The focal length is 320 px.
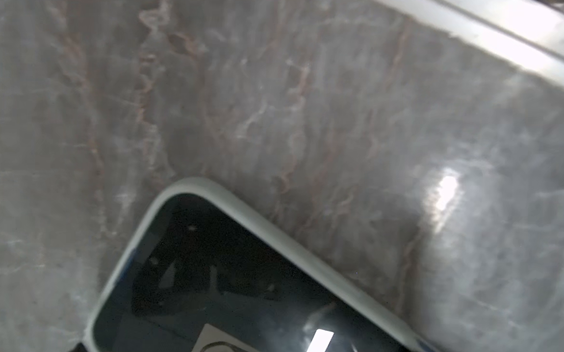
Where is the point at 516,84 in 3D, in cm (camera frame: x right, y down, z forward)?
(5.9, -2.2, 9.1)

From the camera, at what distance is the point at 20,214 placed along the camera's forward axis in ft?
0.364

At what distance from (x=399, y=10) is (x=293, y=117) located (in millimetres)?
37

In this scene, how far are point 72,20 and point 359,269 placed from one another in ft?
0.378

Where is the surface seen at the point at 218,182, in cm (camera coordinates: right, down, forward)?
(-2.1, 0.2, 10.2)

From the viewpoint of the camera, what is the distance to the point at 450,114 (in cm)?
9.3

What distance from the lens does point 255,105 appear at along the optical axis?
0.315 feet

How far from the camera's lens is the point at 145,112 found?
0.099 meters

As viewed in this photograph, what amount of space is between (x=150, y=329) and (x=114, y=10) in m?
0.097

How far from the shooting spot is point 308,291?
3.81 inches

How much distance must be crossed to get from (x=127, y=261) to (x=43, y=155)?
47mm

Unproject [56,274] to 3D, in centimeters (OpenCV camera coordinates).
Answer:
(-8.7, 3.6, 11.5)

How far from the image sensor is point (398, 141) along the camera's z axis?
95 mm

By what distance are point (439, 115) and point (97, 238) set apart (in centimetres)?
11.7

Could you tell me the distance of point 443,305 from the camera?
105mm

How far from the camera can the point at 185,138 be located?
100mm

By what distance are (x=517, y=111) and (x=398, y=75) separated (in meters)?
0.031

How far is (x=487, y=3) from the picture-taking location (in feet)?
0.295
